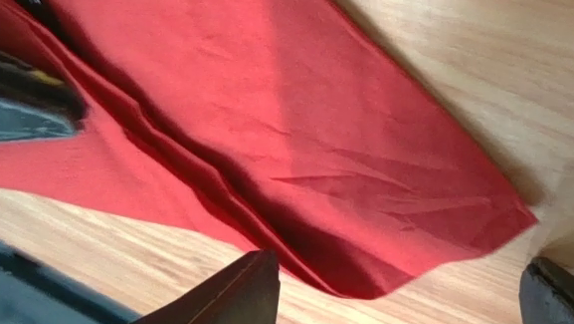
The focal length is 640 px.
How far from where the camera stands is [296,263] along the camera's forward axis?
0.18 meters

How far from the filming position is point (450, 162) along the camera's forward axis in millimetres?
133

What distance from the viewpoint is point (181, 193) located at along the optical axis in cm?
19.7

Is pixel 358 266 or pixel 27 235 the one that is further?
pixel 27 235

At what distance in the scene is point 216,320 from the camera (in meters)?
0.11

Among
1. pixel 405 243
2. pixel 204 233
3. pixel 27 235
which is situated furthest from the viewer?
pixel 27 235

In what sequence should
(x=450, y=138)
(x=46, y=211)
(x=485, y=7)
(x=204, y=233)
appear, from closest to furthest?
1. (x=485, y=7)
2. (x=450, y=138)
3. (x=204, y=233)
4. (x=46, y=211)

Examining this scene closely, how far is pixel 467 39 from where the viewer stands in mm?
114

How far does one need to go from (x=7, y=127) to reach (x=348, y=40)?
0.11 m

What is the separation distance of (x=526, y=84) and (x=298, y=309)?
0.14 m

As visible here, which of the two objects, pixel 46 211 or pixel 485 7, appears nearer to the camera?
pixel 485 7

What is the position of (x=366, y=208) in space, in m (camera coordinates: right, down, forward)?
(0.020, 0.011, 0.155)

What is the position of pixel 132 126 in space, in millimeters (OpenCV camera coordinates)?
(-41, -10, 189)

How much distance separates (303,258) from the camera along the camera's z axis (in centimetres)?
18.1

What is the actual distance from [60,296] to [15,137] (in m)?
0.22

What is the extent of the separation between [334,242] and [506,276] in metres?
0.05

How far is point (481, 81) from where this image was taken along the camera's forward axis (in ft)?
0.39

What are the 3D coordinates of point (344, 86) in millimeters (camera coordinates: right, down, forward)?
(13, -16, 138)

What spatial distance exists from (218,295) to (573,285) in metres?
0.07

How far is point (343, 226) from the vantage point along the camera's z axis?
0.16m

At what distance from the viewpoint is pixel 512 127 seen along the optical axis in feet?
0.39

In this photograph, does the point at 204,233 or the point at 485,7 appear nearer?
the point at 485,7
